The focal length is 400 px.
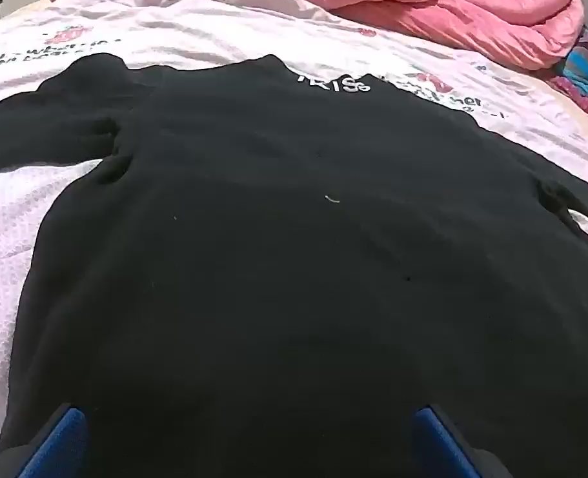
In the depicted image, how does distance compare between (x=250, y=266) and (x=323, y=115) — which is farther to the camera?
(x=323, y=115)

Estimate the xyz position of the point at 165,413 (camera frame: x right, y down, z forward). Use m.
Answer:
(-0.046, 0.063, 0.129)

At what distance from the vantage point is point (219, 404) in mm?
136

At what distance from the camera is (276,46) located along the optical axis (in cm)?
53.6

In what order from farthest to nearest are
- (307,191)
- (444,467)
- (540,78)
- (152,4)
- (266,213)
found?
(540,78) > (152,4) > (307,191) > (266,213) > (444,467)

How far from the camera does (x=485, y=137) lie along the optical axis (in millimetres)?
416

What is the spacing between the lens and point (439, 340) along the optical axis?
0.593 ft

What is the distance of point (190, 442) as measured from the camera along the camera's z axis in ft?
0.413

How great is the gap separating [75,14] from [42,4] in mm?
511

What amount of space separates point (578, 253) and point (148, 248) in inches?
12.77

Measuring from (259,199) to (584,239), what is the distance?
0.986 feet

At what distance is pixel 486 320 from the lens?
0.641ft

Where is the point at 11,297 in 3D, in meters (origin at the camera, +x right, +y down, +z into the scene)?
(-0.134, 0.024, 0.154)

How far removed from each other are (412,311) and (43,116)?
0.307 metres

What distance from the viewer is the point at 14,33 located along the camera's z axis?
20.36 inches

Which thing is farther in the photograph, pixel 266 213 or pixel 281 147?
pixel 281 147

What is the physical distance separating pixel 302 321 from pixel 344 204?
0.284 feet

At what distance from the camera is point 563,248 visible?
0.275 metres

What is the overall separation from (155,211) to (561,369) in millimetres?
241

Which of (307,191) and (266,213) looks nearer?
(266,213)

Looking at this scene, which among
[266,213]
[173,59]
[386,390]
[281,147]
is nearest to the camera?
[386,390]

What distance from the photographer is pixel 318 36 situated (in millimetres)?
623

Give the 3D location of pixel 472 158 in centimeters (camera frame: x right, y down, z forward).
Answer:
(17.5, -8.3, 35.9)
